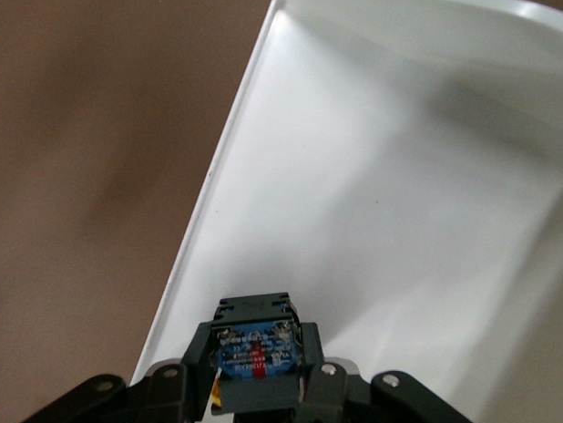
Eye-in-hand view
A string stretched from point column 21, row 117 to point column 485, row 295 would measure 25.7 cm.
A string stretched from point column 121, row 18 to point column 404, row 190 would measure 16.9 cm.
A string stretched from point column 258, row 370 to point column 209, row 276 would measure 4.9 cm.
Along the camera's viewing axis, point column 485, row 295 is 16.1 cm out.
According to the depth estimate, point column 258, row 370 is 14.5 cm from the camera.
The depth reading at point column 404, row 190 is 16.0 cm.
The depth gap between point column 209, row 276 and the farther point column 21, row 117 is 2.5 cm.
